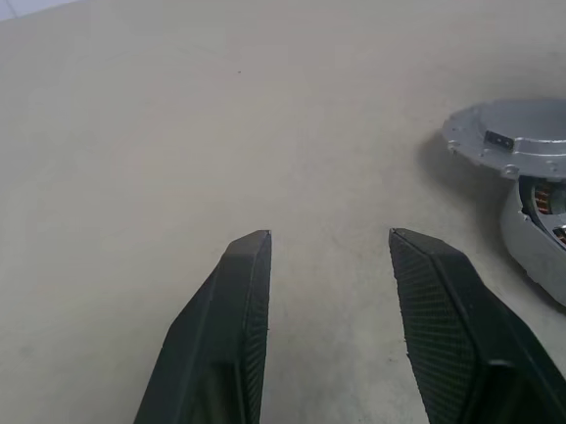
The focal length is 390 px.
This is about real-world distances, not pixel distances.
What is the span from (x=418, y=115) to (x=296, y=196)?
0.338 ft

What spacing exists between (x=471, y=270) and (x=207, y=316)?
0.049 metres

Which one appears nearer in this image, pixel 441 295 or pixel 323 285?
pixel 441 295

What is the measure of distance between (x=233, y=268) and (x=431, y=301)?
0.128ft

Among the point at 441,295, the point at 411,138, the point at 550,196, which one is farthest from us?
the point at 411,138

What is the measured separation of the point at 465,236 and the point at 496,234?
0.016 metres

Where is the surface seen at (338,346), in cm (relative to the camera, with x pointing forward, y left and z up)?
(15.3, -2.2, -5.3)

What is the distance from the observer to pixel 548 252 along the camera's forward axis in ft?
0.494

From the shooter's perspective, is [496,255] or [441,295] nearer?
[441,295]

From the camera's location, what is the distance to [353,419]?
135mm

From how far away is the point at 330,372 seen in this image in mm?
147

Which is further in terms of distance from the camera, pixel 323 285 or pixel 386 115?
pixel 386 115

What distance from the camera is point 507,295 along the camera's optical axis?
0.533 ft

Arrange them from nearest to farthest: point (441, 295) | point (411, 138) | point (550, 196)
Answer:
point (441, 295) → point (550, 196) → point (411, 138)

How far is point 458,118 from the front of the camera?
203 mm

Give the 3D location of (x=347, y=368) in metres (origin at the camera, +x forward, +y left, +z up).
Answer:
(0.147, -0.025, -0.060)

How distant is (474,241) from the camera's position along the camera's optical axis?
0.180 meters

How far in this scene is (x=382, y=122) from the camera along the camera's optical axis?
24.3 centimetres

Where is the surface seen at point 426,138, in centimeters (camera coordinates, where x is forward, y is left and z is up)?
(22.9, -8.6, 4.4)

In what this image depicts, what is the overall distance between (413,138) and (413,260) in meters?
0.163

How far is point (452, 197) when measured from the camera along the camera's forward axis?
0.197 metres

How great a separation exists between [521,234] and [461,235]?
26 millimetres

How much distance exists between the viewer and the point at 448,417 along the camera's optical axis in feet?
0.225
